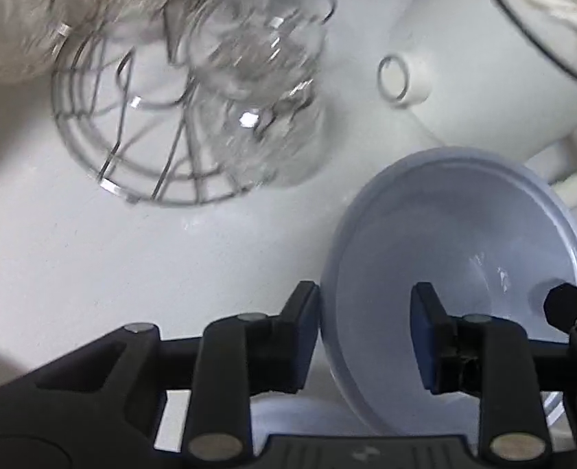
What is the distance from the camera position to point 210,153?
1.051ft

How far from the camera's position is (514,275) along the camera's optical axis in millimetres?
206

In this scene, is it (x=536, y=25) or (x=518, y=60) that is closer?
(x=536, y=25)

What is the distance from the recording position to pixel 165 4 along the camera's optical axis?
10.80 inches

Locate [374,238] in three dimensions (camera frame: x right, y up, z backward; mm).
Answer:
(32, -2, -194)

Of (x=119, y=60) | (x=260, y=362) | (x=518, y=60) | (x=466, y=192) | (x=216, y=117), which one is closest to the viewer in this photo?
(x=260, y=362)

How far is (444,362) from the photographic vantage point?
0.11m

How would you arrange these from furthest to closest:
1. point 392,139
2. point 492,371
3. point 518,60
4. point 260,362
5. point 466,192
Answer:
point 392,139, point 518,60, point 466,192, point 260,362, point 492,371

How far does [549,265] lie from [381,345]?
81 mm

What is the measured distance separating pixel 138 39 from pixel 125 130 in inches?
2.84

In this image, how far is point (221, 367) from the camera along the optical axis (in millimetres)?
89

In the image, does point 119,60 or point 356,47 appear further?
point 356,47

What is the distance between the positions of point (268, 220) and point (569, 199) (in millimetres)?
222

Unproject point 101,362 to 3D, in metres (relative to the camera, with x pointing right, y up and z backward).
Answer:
(-0.036, -0.025, -0.093)

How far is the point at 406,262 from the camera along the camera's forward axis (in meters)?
0.20

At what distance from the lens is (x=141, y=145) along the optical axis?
311 mm

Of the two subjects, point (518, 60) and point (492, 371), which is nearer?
point (492, 371)

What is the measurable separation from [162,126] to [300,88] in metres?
0.11

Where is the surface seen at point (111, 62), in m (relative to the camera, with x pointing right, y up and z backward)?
(-0.122, 0.111, -0.319)

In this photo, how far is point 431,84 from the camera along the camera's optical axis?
0.34 metres

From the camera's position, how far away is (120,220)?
0.29m

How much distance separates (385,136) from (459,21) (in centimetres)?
10.3

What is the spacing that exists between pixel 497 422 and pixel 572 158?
447mm
